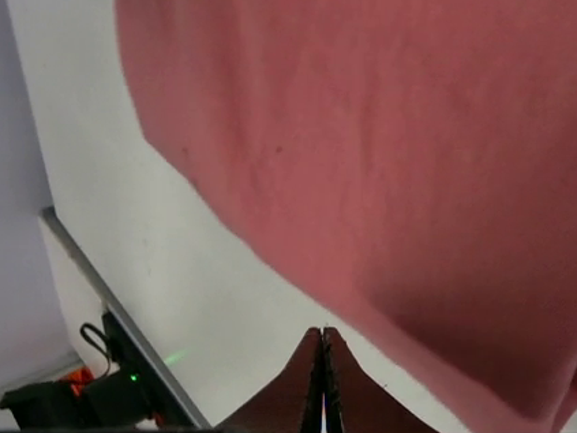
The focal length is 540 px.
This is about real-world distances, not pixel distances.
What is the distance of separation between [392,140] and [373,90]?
16 mm

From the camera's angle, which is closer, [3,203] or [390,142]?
[390,142]

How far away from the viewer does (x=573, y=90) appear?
0.360 feet

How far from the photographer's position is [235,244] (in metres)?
0.33

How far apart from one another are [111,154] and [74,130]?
0.275ft

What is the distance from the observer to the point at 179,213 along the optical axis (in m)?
0.38

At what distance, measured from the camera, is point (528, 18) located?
11.5 centimetres

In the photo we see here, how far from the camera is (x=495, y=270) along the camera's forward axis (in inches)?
5.24

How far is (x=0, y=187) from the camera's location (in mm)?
694

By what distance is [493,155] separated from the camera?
0.13m

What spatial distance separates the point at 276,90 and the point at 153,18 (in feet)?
0.27

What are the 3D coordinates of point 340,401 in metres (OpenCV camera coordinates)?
(0.009, 0.031, 0.089)

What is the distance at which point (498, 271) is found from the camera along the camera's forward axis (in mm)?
132

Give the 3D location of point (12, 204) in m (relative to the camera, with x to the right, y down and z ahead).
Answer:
(-0.352, -0.013, 0.716)

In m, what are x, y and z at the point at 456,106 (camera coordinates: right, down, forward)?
(0.042, -0.027, 0.134)

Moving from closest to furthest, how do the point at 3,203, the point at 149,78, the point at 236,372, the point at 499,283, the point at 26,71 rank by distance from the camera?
1. the point at 499,283
2. the point at 149,78
3. the point at 236,372
4. the point at 26,71
5. the point at 3,203

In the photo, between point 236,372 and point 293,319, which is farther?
point 236,372

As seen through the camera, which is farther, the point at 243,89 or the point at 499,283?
the point at 243,89

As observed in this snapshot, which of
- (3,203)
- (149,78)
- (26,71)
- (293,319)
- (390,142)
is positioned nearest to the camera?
(390,142)

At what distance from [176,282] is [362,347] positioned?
0.22m

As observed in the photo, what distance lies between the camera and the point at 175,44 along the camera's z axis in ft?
0.74

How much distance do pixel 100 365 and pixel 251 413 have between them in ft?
2.53

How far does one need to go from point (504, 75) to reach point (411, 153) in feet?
0.11
